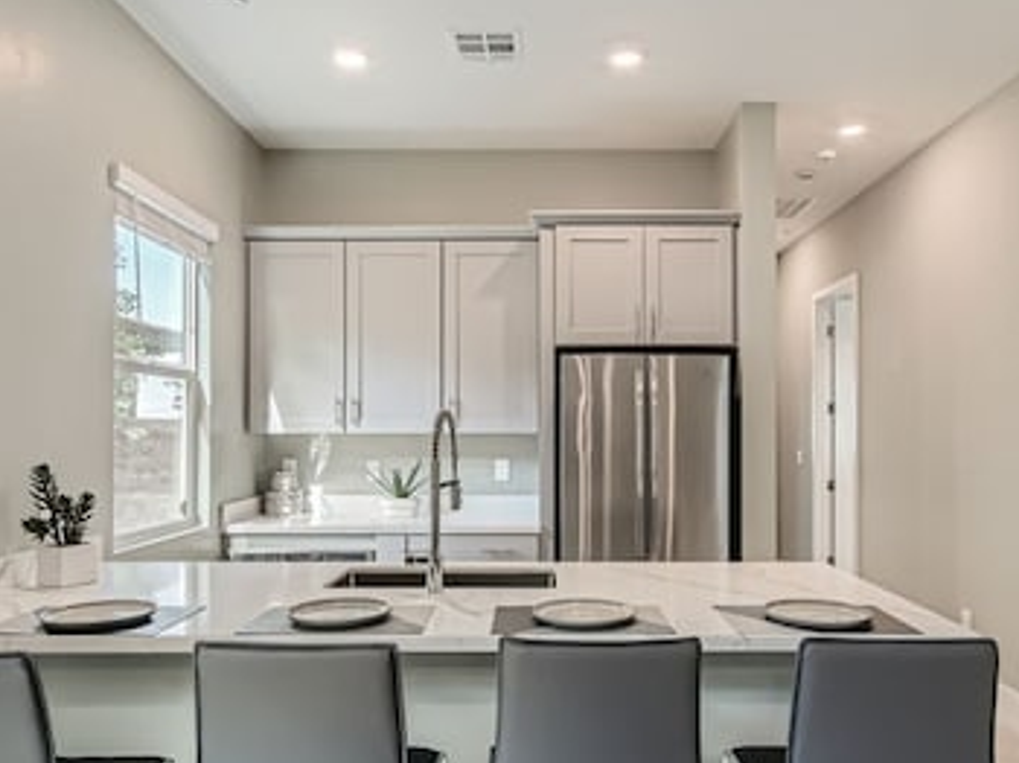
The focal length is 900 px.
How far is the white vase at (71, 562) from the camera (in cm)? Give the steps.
Opposite edges: (34, 565), (101, 565)
Actual size ≈ 18.8 cm
Size in the image = 101 - 34 = 67 px
Depth = focal length * actual size / size in the image = 900 * 18.8 / 67 = 252.5 cm
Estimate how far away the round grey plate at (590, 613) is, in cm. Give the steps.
Opposite edges: (531, 614), (637, 614)
Actual size ≈ 24.6 cm
Size in the image = 637 - 531 = 106 px
Depth = focal length * actual size / size in the image = 900 * 24.6 / 106 = 208.9 cm
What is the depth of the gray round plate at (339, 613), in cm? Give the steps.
Opposite edges: (288, 613), (391, 613)
Actual size ≈ 24.0 cm
Size in the image = 391 - 288 = 103 px
Depth = focal length * actual size / size in the image = 900 * 24.0 / 103 = 209.7 cm
